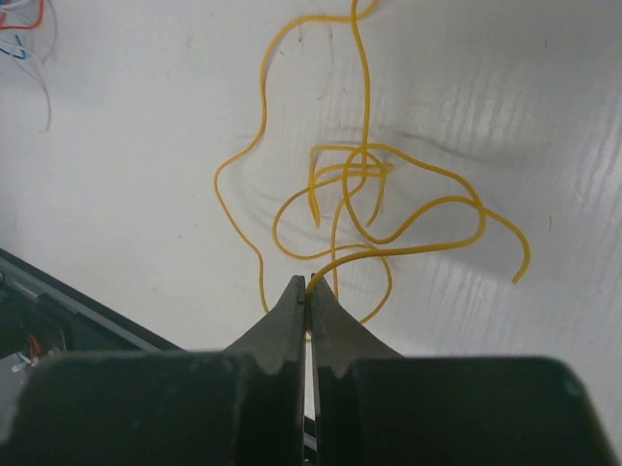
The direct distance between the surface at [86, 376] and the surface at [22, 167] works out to 42.5 cm.
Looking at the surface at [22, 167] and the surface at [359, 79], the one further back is the surface at [22, 167].
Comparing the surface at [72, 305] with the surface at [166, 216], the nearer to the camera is the surface at [166, 216].
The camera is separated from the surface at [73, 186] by 32.4 cm.
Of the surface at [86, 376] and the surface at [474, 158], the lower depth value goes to the surface at [86, 376].
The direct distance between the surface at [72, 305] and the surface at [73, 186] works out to 13.7 cm.
